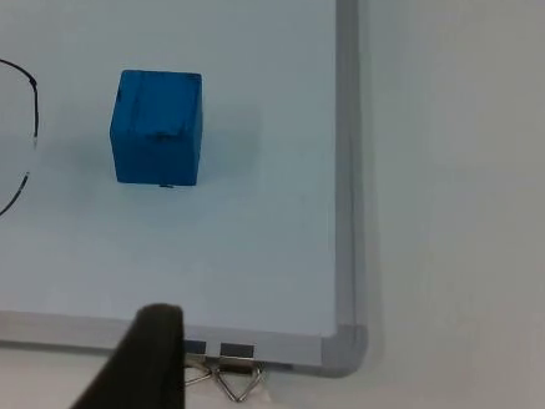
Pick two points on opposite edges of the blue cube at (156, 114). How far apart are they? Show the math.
Actual size ≈ 6.7 cm
Opposite edges: (153, 183), (158, 71)
Size in the image = √((158 - 153)² + (183 - 71)²) = 112 px
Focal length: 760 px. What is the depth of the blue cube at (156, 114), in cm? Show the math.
Depth = focal length · actual size / size in the image = 760 · 6.7 / 112 = 45.5 cm
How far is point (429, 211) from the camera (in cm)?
45.0
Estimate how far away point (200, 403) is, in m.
0.381
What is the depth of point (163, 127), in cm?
42.4
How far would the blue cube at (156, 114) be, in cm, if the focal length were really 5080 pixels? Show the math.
Depth = focal length · actual size / size in the image = 5080 · 6.7 / 112 = 303.9 cm
